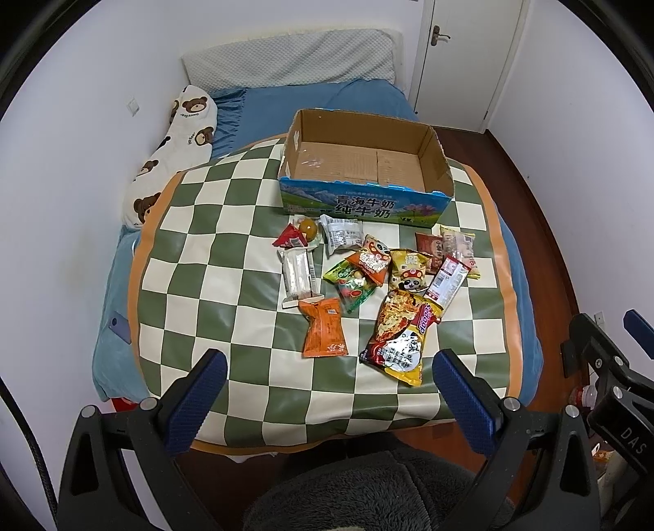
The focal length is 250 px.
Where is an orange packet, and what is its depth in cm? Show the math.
Position in the image: (324, 327)
Endpoints: (320, 297), (325, 356)
Span in pixels = sqrt((325 - 320)^2 + (356 - 297)^2) = 59 px
Physical span ≈ 10.9 cm
Depth = focal length * physical span / span in pixels = 250 * 10.9 / 59 = 46.2 cm
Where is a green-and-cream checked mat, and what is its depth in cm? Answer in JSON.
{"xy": [229, 253], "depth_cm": 47.0}
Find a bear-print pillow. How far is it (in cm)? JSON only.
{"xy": [176, 151], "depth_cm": 99.6}
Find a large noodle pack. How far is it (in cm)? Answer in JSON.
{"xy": [399, 335], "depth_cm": 41.0}
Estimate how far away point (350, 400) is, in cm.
39.6
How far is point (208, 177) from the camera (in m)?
0.534
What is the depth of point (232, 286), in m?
0.452
